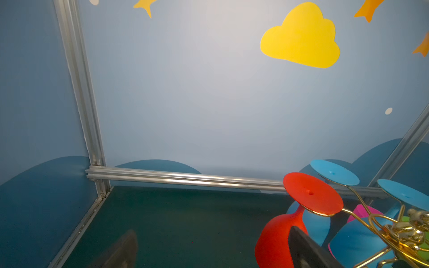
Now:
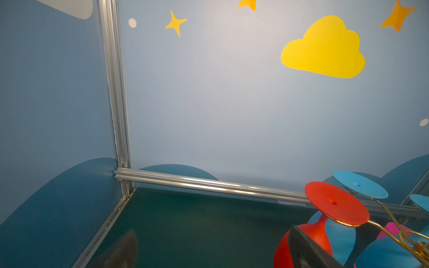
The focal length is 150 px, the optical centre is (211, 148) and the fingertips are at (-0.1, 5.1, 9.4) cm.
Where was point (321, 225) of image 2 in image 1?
[299, 215]
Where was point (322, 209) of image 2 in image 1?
[300, 200]
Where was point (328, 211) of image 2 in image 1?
[305, 202]
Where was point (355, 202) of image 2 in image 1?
[330, 191]
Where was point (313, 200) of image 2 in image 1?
[291, 192]
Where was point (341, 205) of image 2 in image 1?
[318, 195]
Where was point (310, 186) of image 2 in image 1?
[288, 178]
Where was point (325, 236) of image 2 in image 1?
[302, 226]
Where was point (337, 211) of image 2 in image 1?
[313, 202]
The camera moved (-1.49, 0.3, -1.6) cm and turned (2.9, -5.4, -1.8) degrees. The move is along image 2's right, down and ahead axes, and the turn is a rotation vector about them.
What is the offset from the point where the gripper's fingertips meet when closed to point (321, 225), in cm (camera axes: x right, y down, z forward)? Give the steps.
In image 1: (299, 215)
Lens distortion: small
Corrected for the turn = (299, 215) rotated by (-2.9, 5.4, 1.8) degrees = (319, 232)
Parallax in y = 232 - 225 = 7 px, too small to triangulate
Depth by eye ≈ 23.0 cm
Right of the camera ≈ 16.8 cm
Down from the camera ≈ 10.9 cm
From the fingertips = (right, down, depth) - fingertips = (16.8, 10.9, 23.0) - (-0.1, 5.1, 9.4) = (16.9, 5.8, 13.6) cm
Would the fingertips close on that exact spot? no
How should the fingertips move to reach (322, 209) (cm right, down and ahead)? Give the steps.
In image 1: (300, 200)
Lens distortion: small
Corrected for the turn = (300, 200) rotated by (-2.9, 5.4, 1.8) degrees = (320, 216)
Parallax in y = 216 - 209 = 7 px, too small to triangulate
Depth by eye ≈ 19.9 cm
Right of the camera ≈ 14.8 cm
Down from the camera ≈ 7.4 cm
From the fingertips = (right, down, depth) - fingertips = (14.8, 7.4, 19.9) - (-0.1, 5.1, 9.4) = (14.9, 2.3, 10.5) cm
Would the fingertips close on that exact spot? no
